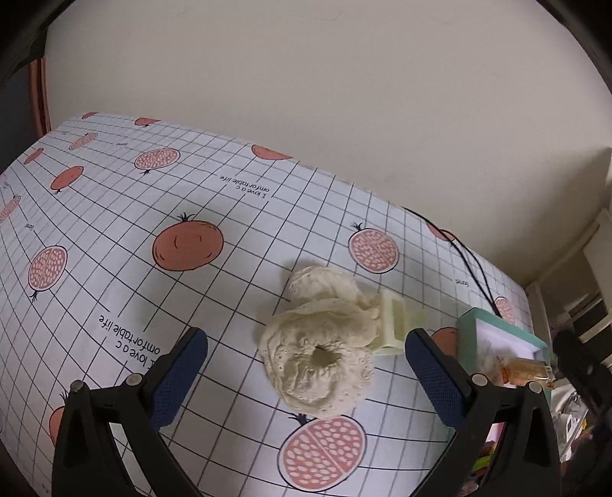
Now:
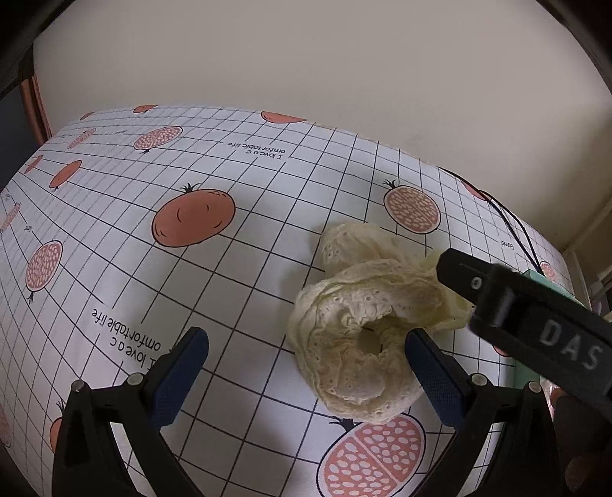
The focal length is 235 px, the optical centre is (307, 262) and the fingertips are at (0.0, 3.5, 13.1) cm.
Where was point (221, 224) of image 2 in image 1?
[211, 255]
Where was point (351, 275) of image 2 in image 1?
[308, 309]
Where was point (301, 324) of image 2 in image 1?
[270, 341]
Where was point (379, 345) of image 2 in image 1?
[328, 361]
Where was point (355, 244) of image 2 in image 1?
[315, 285]
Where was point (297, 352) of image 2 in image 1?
[266, 362]
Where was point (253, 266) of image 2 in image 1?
[236, 293]
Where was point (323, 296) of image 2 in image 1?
[287, 322]
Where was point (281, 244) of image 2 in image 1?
[259, 277]
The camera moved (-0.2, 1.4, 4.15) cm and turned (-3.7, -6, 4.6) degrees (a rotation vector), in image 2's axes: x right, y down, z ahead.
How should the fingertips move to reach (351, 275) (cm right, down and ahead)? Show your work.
In image 1: (308, 309)
Lens distortion: small
Corrected for the turn = (308, 309) rotated by (3.7, 6, -4.6) degrees = (336, 292)
Shift in y = 292 - 275 = 17 px
Pixels from centre = 292 - 262 = 30 px
Depth = (focal length × move down - pixels from centre × move ahead) / shift = (235 × 1.4 - 30 × 4.15) / 17 = (329 - 124.5) / 17 = 204.5 / 17 = 12.0 cm
Right of the camera = (x - centre x) × depth / focal length = (351 - 307) × 12.0 / 235 = 2.2 cm
Down from the camera = (y - centre y) × depth / focal length = (275 - 262) × 12.0 / 235 = 0.7 cm
From the fingertips = (right, down, depth) - fingertips = (2.2, 0.7, 12.0) - (0.0, 3.5, 13.1) = (2.2, -2.8, -1.1) cm
Between the fingers? no
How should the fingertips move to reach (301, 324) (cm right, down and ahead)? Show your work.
In image 1: (270, 341)
Lens distortion: small
Corrected for the turn = (270, 341) rotated by (3.7, 6, -4.6) degrees = (301, 325)
Shift in y = 325 - 324 = 1 px, too small to triangulate
Depth by eye ≈ 11.2 cm
Right of the camera = (x - centre x) × depth / focal length = (301 - 307) × 11.2 / 235 = -0.3 cm
Down from the camera = (y - centre y) × depth / focal length = (324 - 262) × 11.2 / 235 = 3.0 cm
From the fingertips = (right, down, depth) - fingertips = (-0.3, 3.0, 11.2) - (0.0, 3.5, 13.1) = (-0.3, -0.5, -1.9) cm
Between the fingers? yes
